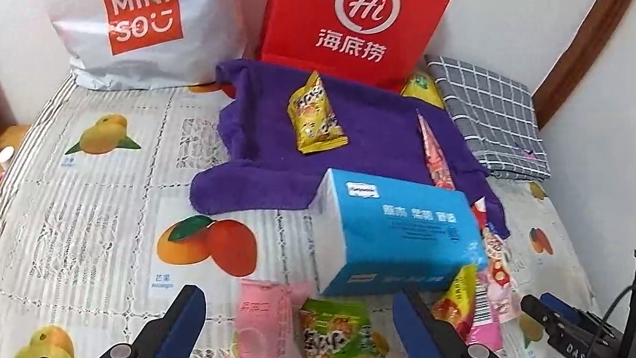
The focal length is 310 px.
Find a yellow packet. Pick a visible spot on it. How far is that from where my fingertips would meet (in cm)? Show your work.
Where the fingertips would meet: at (298, 290), depth ≈ 13.1 cm
Yellow packet: at (315, 114), depth ≈ 31.8 cm
Ahead = object depth - fingertip depth = 31.8 - 13.1 = 18.7 cm
Right of the fingertips ≈ 1.8 cm
Down from the fingertips ≈ -13.9 cm
Straight-line distance = √(ahead² + right² + down²) = √(18.7² + 1.8² + (-13.9)²) = 23.4 cm
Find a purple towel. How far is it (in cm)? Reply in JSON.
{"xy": [265, 143], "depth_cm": 32.3}
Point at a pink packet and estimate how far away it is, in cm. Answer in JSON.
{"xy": [262, 327], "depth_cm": 19.1}
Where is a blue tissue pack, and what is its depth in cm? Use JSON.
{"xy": [396, 235], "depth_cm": 22.0}
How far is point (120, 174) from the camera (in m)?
0.253
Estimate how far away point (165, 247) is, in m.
0.225
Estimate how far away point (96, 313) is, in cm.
17.7
